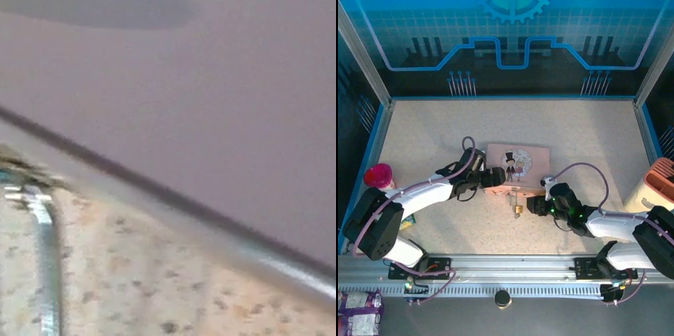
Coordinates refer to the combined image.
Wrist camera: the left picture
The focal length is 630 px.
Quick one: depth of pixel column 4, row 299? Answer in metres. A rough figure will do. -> around 0.20m
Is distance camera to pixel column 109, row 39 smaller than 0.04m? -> nope
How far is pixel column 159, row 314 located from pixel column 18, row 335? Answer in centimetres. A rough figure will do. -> around 5cm
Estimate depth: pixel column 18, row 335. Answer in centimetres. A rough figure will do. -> around 19cm
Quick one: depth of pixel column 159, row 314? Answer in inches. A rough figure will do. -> around 6in
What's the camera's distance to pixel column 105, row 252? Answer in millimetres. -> around 183mm
